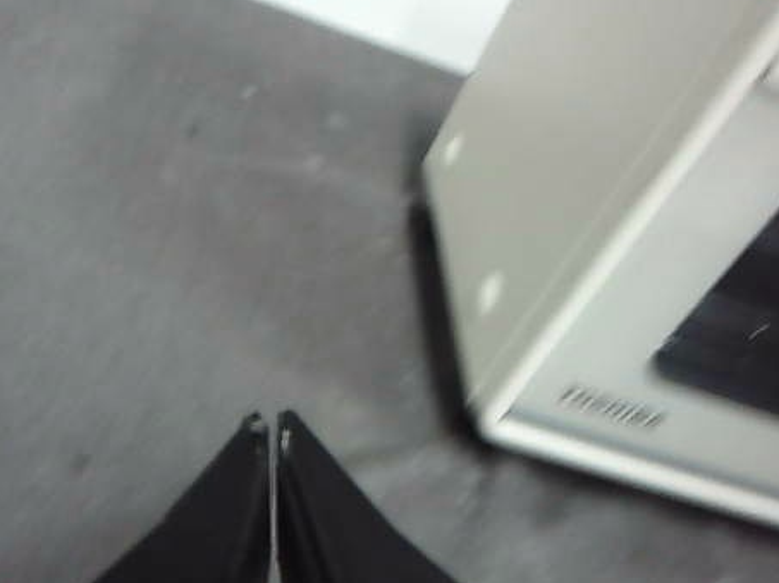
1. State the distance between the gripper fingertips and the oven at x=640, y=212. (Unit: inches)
about 6.5 inches
